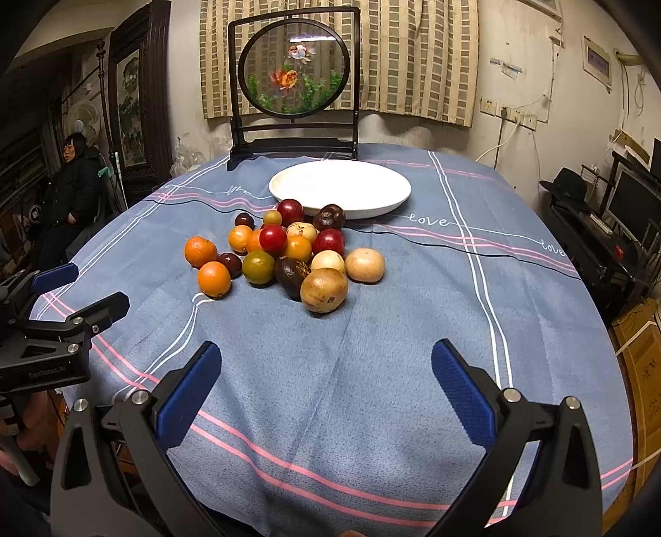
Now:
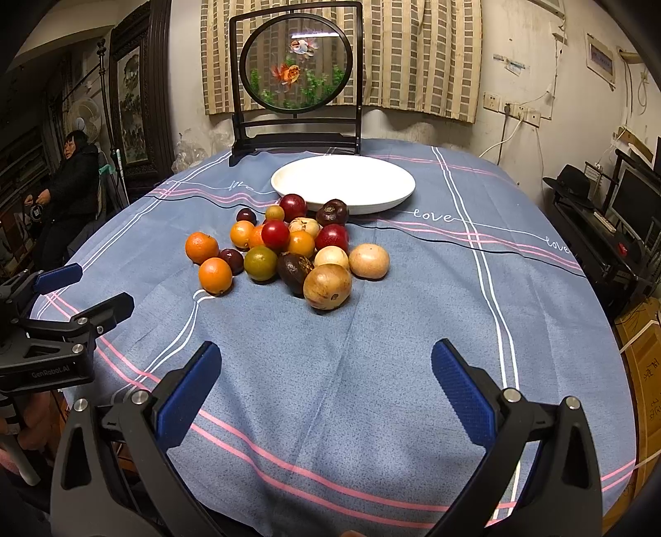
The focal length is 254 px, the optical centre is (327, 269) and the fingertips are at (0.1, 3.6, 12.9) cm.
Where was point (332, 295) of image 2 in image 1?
[328, 298]
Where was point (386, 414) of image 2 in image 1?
[381, 414]
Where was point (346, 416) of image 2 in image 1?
[342, 416]
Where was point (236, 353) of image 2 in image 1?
[235, 356]
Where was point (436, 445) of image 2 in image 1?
[431, 445]
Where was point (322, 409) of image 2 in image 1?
[319, 410]
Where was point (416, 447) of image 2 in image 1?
[410, 447]
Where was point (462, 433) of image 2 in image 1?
[457, 433]
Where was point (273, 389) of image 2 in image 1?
[271, 390]
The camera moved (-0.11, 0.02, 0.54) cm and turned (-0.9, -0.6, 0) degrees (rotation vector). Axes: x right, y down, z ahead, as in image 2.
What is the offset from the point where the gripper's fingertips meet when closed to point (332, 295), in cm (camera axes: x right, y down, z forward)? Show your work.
In image 1: (328, 298)
Lens distortion: small
Corrected for the turn = (328, 298) rotated by (0.9, 0.6, 0) degrees = (331, 294)
Disparity in x = 331 - 332 = -1 px, too small to triangulate
Estimated depth ~ 22.7 cm
Right of the camera = (x - centre x) * depth / focal length = (332 - 327) * 22.7 / 254 = 0.4 cm
Down from the camera = (y - centre y) * depth / focal length = (295 - 269) * 22.7 / 254 = 2.3 cm
From the fingertips = (right, down, depth) - fingertips = (0.4, 2.3, 22.7) - (0.1, 3.6, 12.9) = (0.3, -1.3, 9.8) cm
Between the fingers? no
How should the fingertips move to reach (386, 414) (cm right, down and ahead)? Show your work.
In image 1: (381, 414)
Lens distortion: too large to triangulate
Estimated depth ~ 15.8 cm
Right of the camera ~ 4.2 cm
Down from the camera ~ 10.4 cm
From the fingertips = (right, down, depth) - fingertips = (4.2, 10.4, 15.8) - (0.1, 3.6, 12.9) = (4.1, 6.8, 2.9) cm
Between the fingers? no
